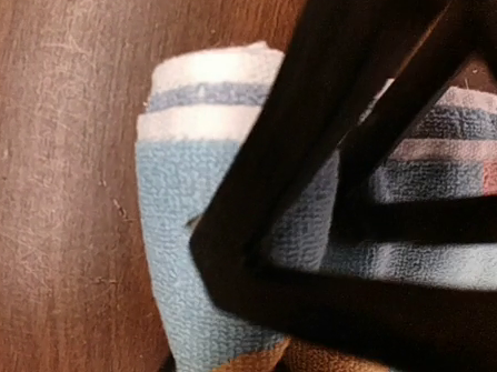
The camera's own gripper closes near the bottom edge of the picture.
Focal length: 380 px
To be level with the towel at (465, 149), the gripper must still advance 1.1 inches.
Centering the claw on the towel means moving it 2.9 inches right and 2.0 inches up.
